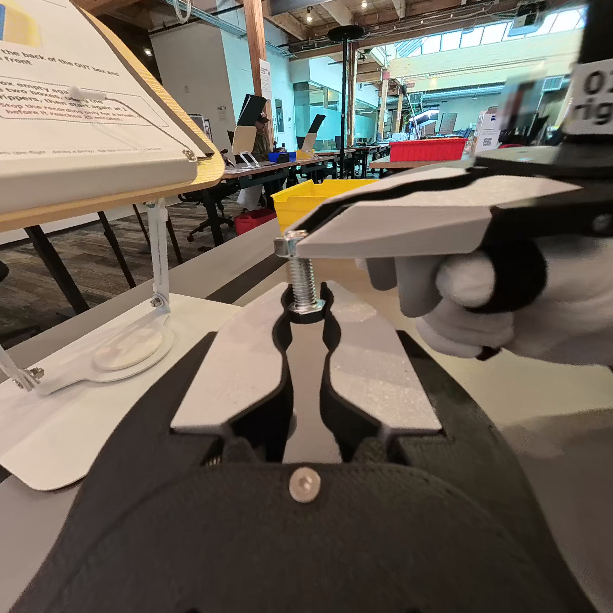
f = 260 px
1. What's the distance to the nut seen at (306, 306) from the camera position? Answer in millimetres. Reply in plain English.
Estimated at 108 mm.
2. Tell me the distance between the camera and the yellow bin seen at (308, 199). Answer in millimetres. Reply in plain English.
The depth is 424 mm.
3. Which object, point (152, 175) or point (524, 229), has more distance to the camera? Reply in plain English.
Point (152, 175) is further away.
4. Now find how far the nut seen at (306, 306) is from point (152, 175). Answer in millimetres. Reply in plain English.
Straight line: 190 mm.
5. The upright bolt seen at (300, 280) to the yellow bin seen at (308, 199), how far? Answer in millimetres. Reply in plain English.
Straight line: 360 mm.
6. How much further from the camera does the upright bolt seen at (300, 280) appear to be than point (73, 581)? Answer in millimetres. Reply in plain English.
Roughly 66 mm.
